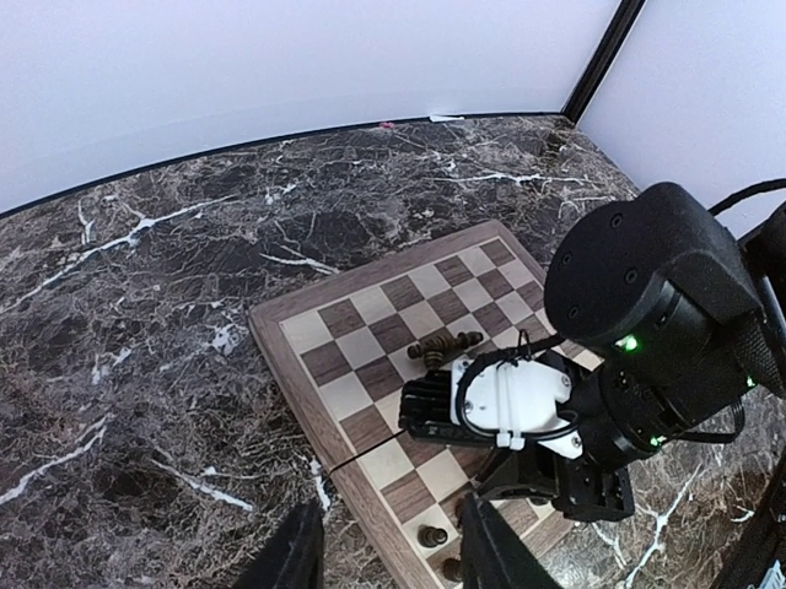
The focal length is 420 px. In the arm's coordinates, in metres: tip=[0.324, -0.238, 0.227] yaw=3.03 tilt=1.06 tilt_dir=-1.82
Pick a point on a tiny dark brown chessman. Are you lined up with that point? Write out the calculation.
Tiny dark brown chessman: pixel (430, 536)
Where the gripper would land if lowered straight down: (322, 545)
Gap right in the image ≈ 0.067 m
Gap up in the image ≈ 0.005 m
Image right, in the arm's axes = (cos(yaw), sin(yaw)) = (cos(3.03), sin(3.03)) = (-0.994, 0.111)
Image up, in the arm's axes = (-sin(yaw), cos(yaw)) = (-0.111, -0.994)
Move = gap right × image right + gap up × image up = 0.067 × (-0.994, 0.111) + 0.005 × (-0.111, -0.994) = (-0.067, 0.002) m
New position = tip + move = (0.324, -0.238) + (-0.067, 0.002) = (0.257, -0.236) m
Distance to move = √((-0.067)² + 0.002²) = 0.067 m
Lined up (within 0.02 m)? 0.067 ≥ 0.02, so no
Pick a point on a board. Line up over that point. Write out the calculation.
Board: pixel (334, 338)
Where the gripper would land if lowered straight down: (322, 545)
Gap right in the image ≈ -0.001 m
Gap up in the image ≈ 0.158 m
Image right, in the arm's axes = (cos(yaw), sin(yaw)) = (cos(3.03), sin(3.03)) = (-0.994, 0.111)
Image up, in the arm's axes = (-sin(yaw), cos(yaw)) = (-0.111, -0.994)
Move = gap right × image right + gap up × image up = -0.001 × (-0.994, 0.111) + 0.158 × (-0.111, -0.994) = (-0.017, -0.157) m
New position = tip + move = (0.324, -0.238) + (-0.017, -0.157) = (0.307, -0.395) m
Distance to move = √((-0.017)² + (-0.157)²) = 0.158 m
Lined up already (within 0.02 m)? 0.158 ≥ 0.02, so no
